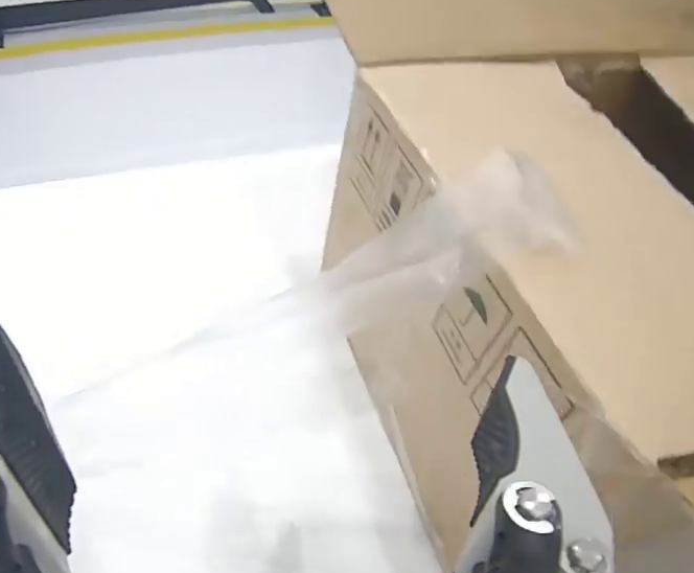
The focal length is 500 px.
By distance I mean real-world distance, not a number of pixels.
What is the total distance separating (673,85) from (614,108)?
0.039m

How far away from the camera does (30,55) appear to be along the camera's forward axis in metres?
1.827

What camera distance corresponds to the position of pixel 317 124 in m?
1.769

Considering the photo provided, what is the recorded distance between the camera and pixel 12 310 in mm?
327

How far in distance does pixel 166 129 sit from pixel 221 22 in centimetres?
85.3

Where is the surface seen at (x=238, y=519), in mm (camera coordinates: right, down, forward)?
(-58, 130, 262)

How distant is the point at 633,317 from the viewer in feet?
0.602

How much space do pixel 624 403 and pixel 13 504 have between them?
0.530ft

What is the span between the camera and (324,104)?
1867mm

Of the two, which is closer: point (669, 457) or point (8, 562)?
point (8, 562)

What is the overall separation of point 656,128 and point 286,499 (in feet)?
1.083

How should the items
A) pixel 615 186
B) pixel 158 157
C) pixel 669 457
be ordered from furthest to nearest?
pixel 158 157 > pixel 615 186 > pixel 669 457

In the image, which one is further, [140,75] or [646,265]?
[140,75]

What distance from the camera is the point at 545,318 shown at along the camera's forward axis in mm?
179

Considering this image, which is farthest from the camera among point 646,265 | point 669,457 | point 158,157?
point 158,157

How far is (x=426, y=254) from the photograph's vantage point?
21.5 cm

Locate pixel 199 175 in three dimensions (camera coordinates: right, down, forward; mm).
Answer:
(-137, -105, 463)

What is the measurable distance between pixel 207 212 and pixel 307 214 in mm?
88

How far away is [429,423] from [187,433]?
0.469 ft

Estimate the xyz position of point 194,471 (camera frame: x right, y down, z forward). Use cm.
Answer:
(-8.8, 10.9, 27.6)

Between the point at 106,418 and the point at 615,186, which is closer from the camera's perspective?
the point at 615,186

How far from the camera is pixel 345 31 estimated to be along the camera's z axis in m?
0.294

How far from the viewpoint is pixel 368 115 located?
285 mm
